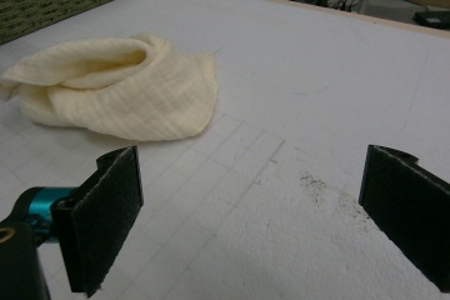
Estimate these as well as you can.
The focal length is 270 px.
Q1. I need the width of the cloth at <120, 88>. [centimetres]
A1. 7.3

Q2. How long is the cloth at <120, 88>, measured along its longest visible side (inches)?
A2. 6.4

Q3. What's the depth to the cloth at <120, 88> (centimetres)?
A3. 19.8

